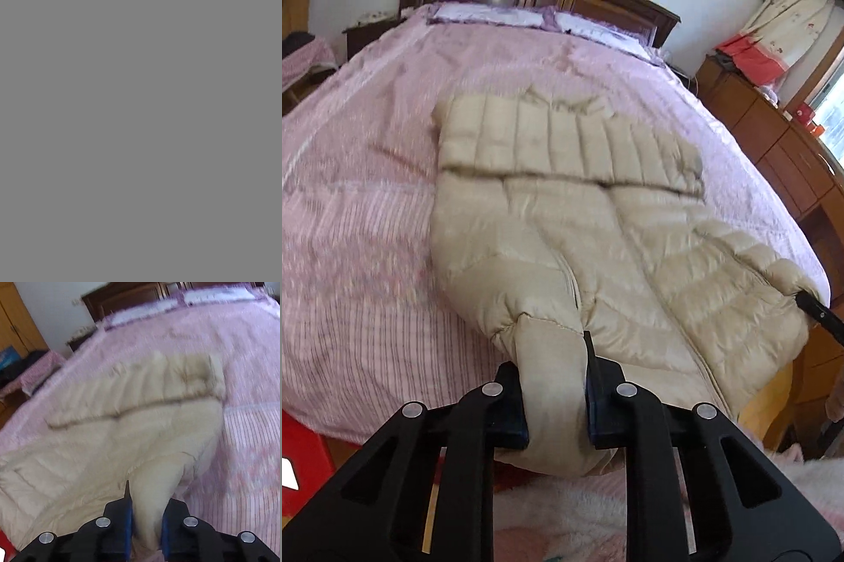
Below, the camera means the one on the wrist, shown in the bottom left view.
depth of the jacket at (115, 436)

Close to 34.7 centimeters.

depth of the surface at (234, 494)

Close to 20.9 centimeters.

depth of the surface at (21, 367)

Close to 157.7 centimeters.

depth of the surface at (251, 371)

Close to 38.3 centimeters.

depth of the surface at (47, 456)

Close to 35.0 centimeters.

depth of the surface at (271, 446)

Close to 23.1 centimeters.

